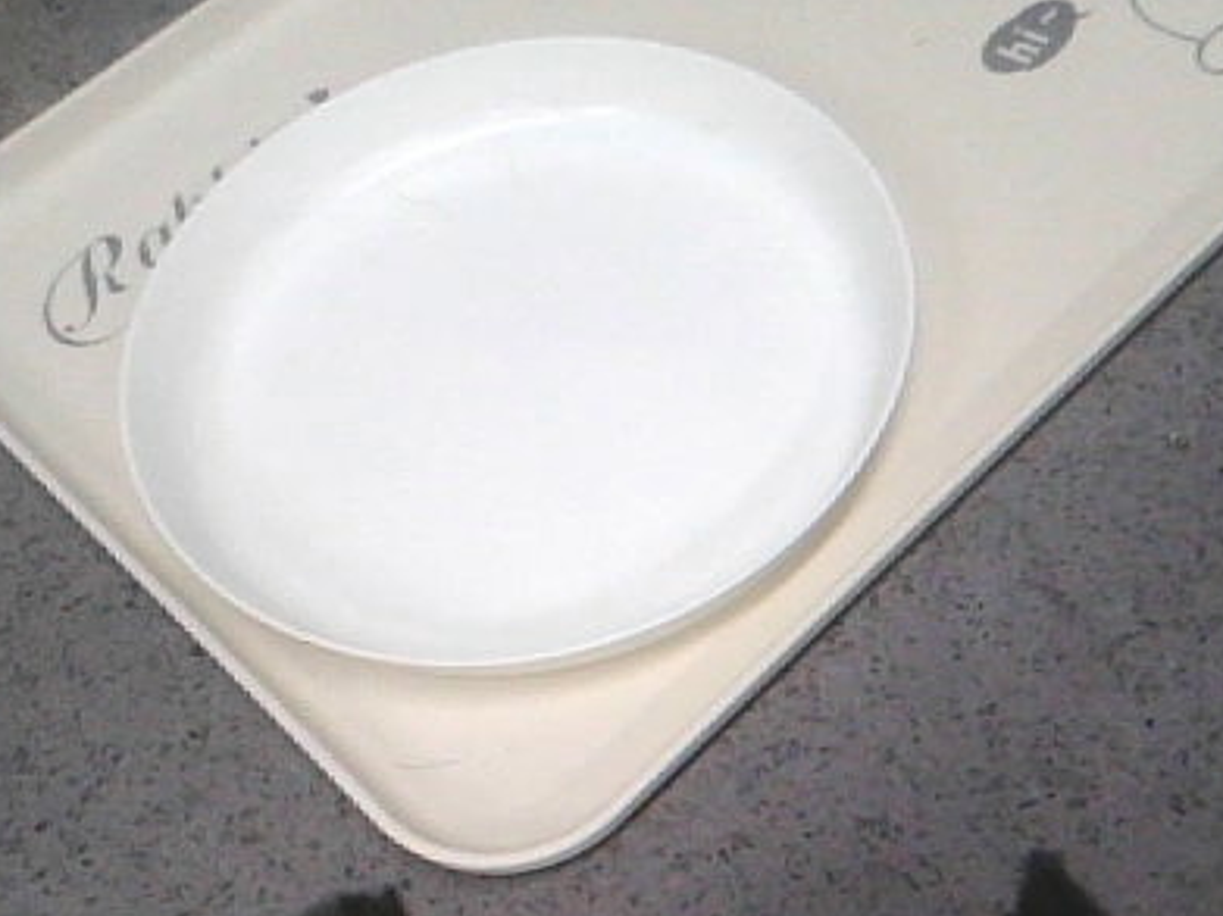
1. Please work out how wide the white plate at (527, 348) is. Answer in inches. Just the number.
7.2
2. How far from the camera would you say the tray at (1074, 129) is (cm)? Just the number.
38.6
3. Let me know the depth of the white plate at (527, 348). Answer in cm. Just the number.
37.1
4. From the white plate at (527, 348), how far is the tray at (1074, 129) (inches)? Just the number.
5.8
